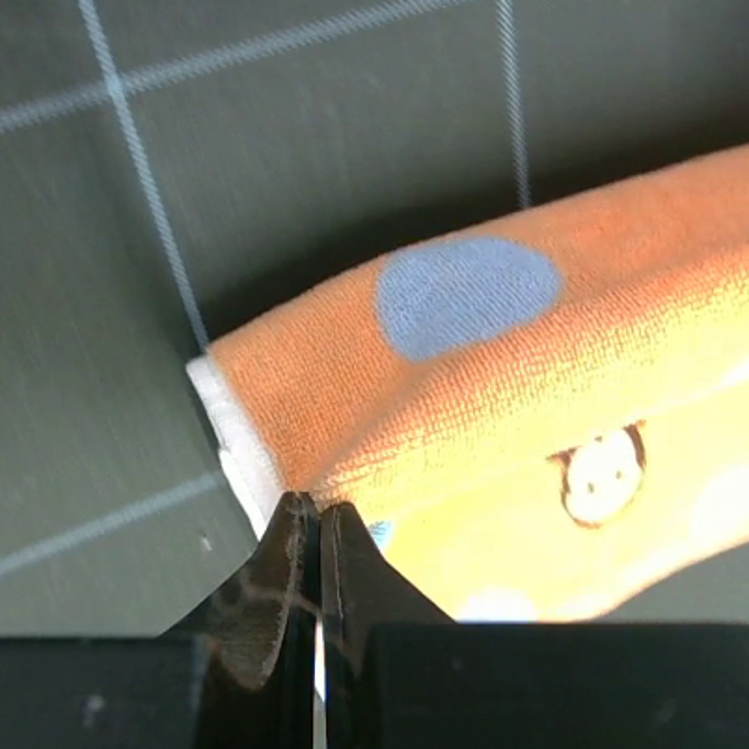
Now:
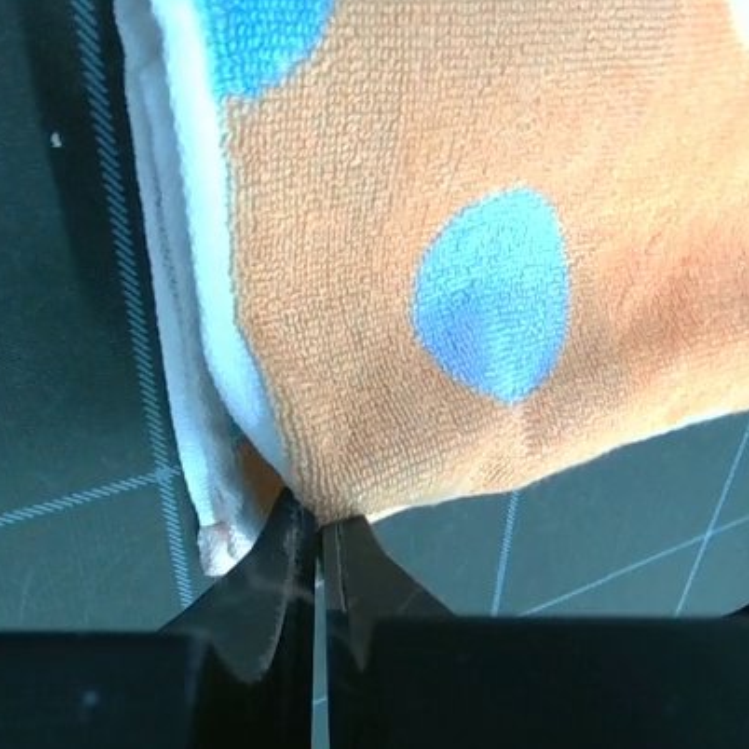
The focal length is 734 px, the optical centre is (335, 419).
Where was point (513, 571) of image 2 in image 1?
hidden
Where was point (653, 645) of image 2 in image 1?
on the gripper
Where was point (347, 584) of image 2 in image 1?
on the gripper
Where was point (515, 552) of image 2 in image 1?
hidden
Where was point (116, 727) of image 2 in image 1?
on the gripper
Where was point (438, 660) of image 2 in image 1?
on the gripper
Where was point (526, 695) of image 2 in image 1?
on the gripper
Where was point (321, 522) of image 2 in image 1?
on the gripper
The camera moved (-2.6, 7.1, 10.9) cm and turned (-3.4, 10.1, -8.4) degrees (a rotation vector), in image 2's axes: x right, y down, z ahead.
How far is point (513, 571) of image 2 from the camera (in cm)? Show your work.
Match in image 1: hidden, so can't triangulate
Depth ≈ 25.1 cm
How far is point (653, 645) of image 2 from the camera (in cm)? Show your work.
Match in image 1: it moves with the camera, so can't triangulate
Depth ≈ 3.4 cm
